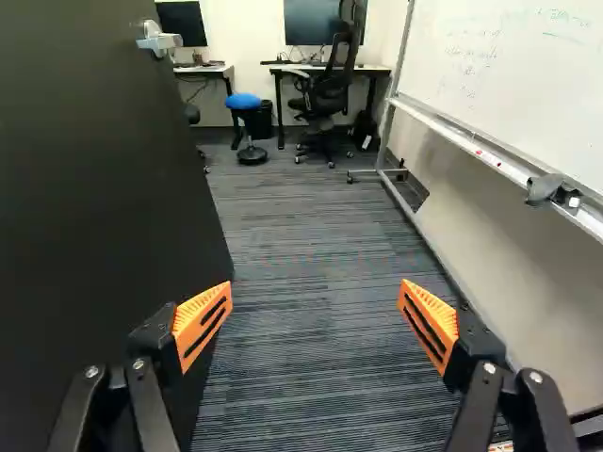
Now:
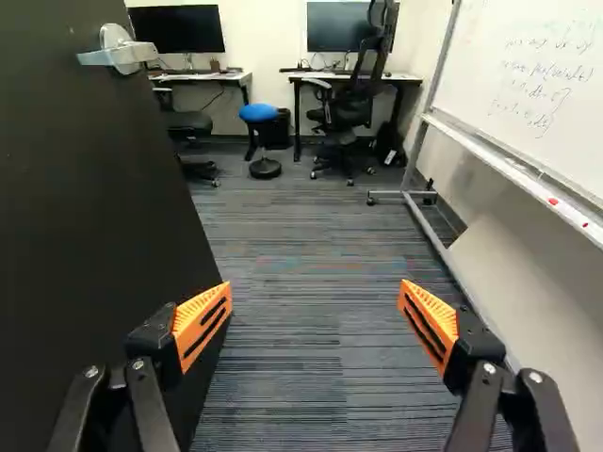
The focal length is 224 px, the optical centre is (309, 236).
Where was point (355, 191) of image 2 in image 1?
[336, 172]
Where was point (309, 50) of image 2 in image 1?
[287, 44]
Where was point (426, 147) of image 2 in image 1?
[396, 130]
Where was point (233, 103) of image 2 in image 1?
[217, 94]
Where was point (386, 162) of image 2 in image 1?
[363, 146]
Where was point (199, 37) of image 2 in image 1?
[182, 32]
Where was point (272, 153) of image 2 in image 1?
[257, 142]
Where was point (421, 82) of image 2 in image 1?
[390, 72]
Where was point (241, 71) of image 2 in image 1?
[223, 64]
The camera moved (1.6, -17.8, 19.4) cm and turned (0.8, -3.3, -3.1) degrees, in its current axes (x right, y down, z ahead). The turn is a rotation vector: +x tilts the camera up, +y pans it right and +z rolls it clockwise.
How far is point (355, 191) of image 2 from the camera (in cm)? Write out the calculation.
Match in image 1: (336, 172)
Lens distortion: small
Corrected for the turn = (336, 172) rotated by (-0.8, 3.3, 3.1) degrees = (352, 177)
Parallax in y = 177 - 191 = -14 px
Pixels from centre = 177 - 236 = -59 px
Depth = (focal length × move down - pixels from centre × move ahead) / parallax = (224 × (-17.8) - (-59) × 19.4) / (-14) = (-3987.2 - (-1144.6)) / (-14) = -2842.6 / (-14) = 203.0 cm
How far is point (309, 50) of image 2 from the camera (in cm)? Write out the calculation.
Match in image 1: (287, 44)
Lens distortion: small
Corrected for the turn = (287, 44) rotated by (-0.8, 3.3, 3.1) degrees = (310, 49)
Parallax in x = 310 - 309 = 1 px, too small to triangulate
Depth ≈ 209.4 cm
